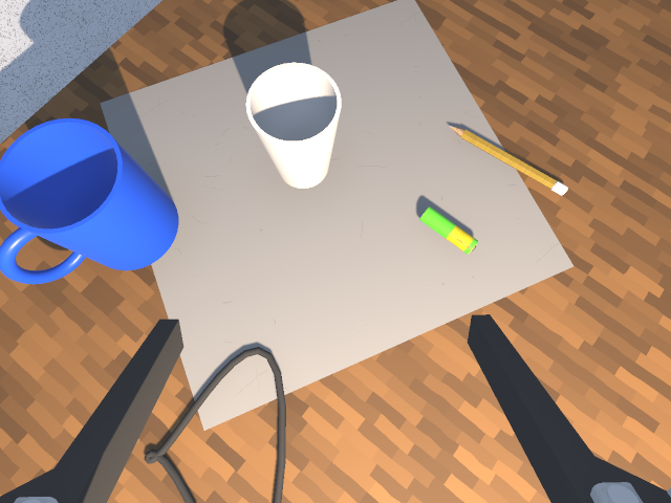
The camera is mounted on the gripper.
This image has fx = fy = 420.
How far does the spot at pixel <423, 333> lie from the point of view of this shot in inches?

13.3

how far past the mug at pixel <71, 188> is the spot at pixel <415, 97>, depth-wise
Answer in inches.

2.6

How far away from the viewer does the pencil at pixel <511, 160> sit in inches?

14.6

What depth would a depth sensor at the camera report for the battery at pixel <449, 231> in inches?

13.6

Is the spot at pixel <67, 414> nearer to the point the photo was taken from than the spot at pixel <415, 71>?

yes

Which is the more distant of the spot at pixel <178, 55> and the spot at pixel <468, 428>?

spot at pixel <178, 55>

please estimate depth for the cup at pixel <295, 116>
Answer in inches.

13.6

